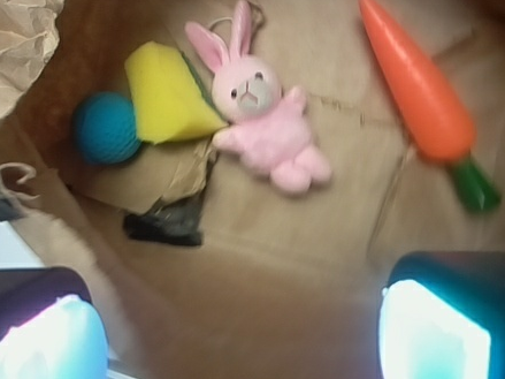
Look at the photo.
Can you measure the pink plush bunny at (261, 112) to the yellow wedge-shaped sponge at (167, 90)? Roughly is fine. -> about 5 centimetres
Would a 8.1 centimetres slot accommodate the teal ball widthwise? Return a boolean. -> true
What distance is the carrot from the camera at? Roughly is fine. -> about 19 centimetres
